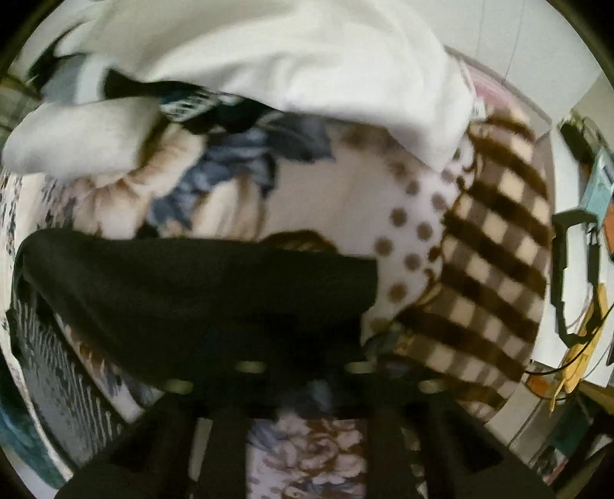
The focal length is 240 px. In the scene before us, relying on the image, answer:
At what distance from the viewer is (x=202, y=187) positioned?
0.302 feet

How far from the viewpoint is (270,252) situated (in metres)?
0.093

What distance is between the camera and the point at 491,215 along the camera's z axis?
8.1 cm

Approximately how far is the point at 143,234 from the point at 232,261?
0.053 meters

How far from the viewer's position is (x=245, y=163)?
0.091 m

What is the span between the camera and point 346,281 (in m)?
0.090

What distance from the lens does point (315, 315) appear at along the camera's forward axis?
9.4 centimetres

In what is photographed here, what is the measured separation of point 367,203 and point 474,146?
66mm

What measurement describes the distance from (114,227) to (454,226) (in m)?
0.168

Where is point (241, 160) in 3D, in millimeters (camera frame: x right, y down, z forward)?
(-28, -42, 91)

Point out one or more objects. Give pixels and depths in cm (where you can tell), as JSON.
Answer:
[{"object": "checked blanket", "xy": [495, 276]}, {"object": "sweater", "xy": [199, 291], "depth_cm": 9.6}]

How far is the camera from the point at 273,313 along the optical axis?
96 mm

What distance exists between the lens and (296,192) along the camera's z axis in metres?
0.089

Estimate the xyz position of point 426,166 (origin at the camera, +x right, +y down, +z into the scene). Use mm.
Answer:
(50, -39, 84)

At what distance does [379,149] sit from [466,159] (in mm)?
43
